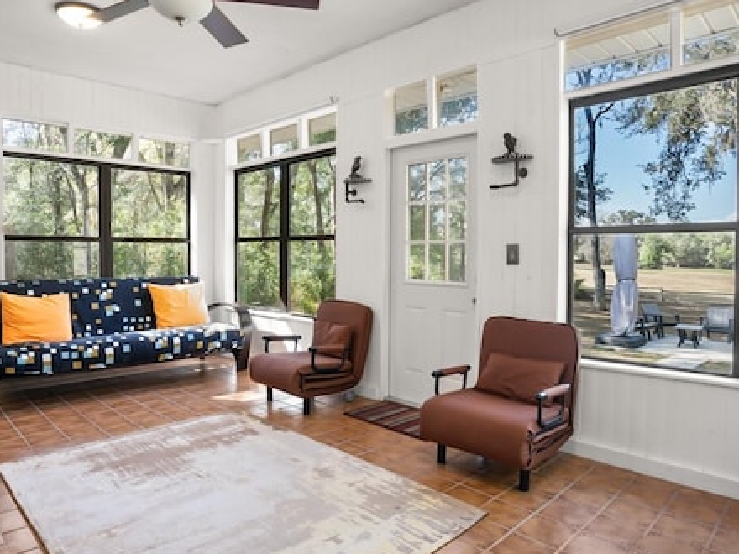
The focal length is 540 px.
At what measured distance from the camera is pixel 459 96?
3.97 metres

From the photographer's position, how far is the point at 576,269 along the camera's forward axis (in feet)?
11.2

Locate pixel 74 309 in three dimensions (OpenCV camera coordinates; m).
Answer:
(-2.77, 0.30, 5.03)

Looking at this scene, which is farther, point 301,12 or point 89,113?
point 89,113

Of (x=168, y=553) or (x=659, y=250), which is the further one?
(x=659, y=250)

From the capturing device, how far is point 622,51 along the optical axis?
10.3 feet

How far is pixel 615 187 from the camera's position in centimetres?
327

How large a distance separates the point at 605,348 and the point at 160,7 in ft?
10.2

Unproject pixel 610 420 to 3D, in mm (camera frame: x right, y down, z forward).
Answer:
(1420, 840, 3216)

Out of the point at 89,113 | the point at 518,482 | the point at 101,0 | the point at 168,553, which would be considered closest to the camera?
the point at 168,553

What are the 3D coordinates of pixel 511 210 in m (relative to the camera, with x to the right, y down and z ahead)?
(0.95, -0.45, 3.58)

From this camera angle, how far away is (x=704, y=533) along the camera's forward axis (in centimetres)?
246

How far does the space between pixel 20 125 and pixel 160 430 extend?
348 centimetres

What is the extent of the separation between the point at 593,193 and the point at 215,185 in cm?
452

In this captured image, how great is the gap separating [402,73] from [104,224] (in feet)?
11.7

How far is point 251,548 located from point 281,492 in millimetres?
502

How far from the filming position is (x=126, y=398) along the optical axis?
4564 mm

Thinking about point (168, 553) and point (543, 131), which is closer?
point (168, 553)

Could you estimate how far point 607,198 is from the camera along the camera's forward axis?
3.30m

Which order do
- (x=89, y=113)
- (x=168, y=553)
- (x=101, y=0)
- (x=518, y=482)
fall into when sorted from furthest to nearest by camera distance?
(x=89, y=113) > (x=101, y=0) > (x=518, y=482) > (x=168, y=553)

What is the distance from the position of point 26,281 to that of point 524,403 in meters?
4.50

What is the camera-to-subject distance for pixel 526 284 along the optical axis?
3.53m

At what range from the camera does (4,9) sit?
3762 millimetres
